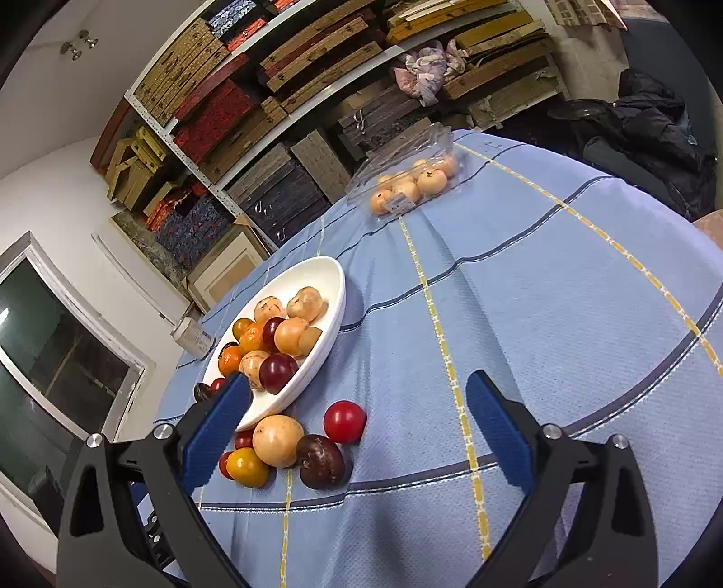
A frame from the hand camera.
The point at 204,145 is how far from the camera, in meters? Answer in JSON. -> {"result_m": 1.02}
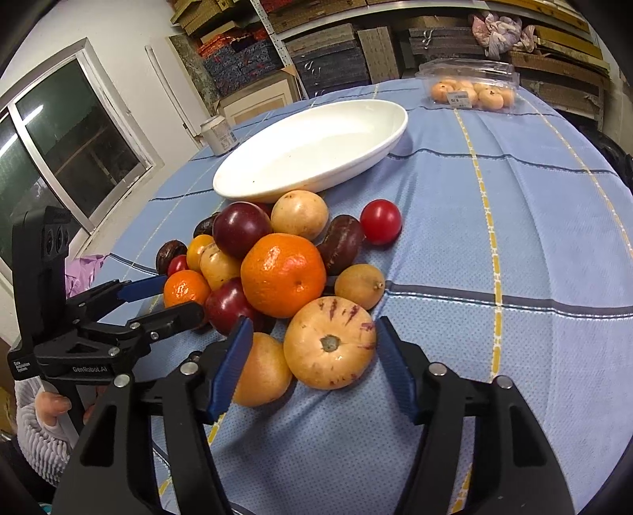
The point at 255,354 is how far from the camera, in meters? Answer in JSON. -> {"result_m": 0.12}
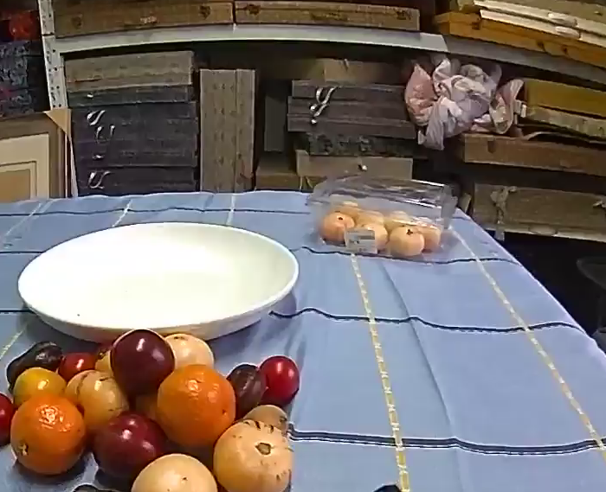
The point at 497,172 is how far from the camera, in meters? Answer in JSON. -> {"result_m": 1.51}
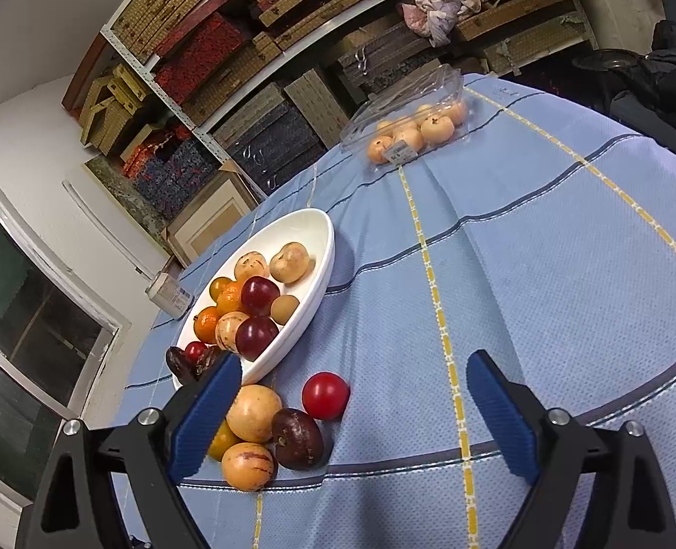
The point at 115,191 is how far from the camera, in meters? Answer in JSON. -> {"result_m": 1.37}
